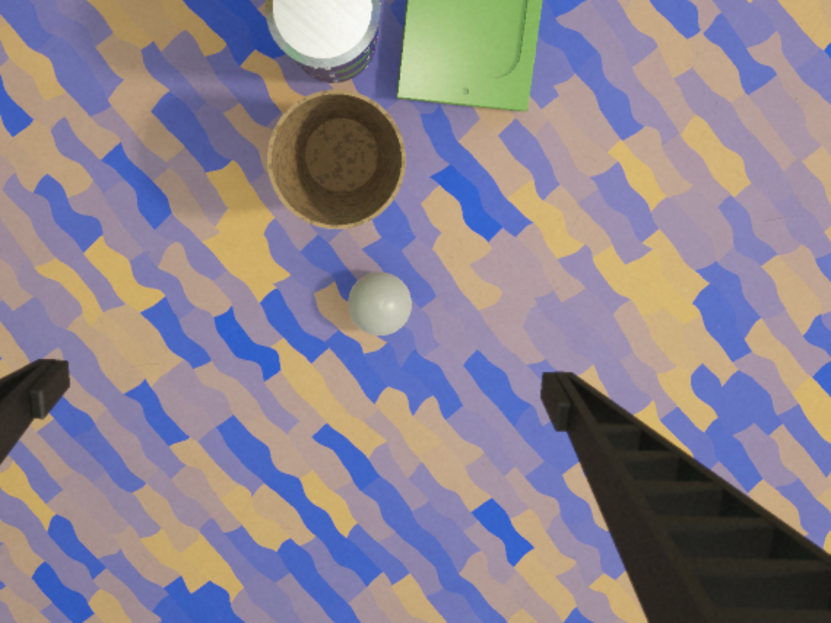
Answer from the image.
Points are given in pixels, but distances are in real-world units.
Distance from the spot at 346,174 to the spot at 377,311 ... 9.0 centimetres
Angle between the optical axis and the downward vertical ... 13°
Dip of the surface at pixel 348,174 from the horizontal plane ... 0°
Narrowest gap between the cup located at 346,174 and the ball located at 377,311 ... 4.6 centimetres
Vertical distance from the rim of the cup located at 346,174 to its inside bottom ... 9.3 centimetres
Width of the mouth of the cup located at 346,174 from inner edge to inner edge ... 6.7 centimetres
